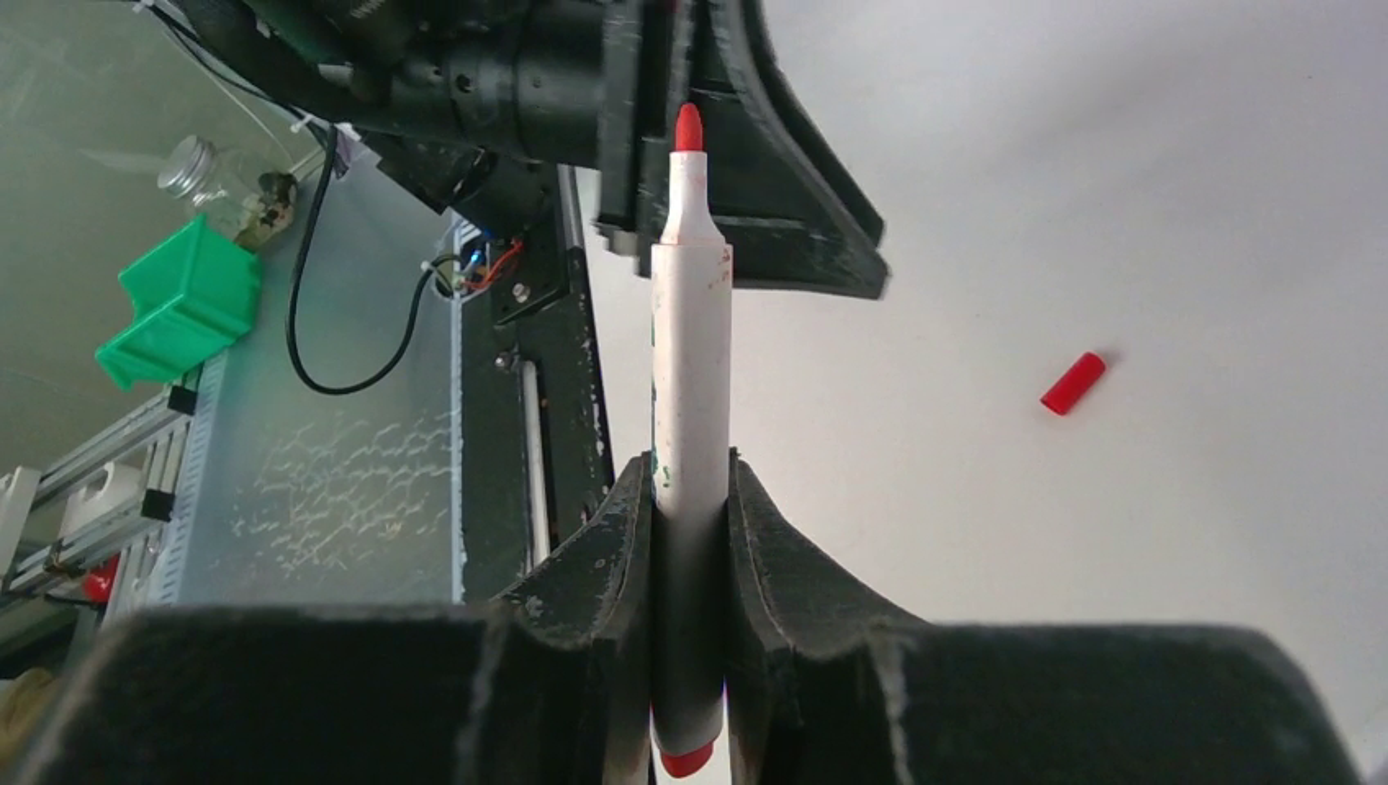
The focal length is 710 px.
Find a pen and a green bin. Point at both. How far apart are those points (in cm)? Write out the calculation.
Pen: at (691, 254), depth ~ 10.6 cm
Green bin: at (190, 285), depth ~ 71.2 cm
Gap in the image plane ~ 52.6 cm
Depth gap = 71.2 - 10.6 = 60.6 cm
Straight-line distance = sqrt(gap in the image plane**2 + depth gap**2) = sqrt(52.6**2 + 60.6**2) = 80.2 cm
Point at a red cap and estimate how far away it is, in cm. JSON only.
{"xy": [691, 139], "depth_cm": 11.7}
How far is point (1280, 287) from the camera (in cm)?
30.2
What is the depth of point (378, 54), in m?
0.21
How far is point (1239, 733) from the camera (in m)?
0.03
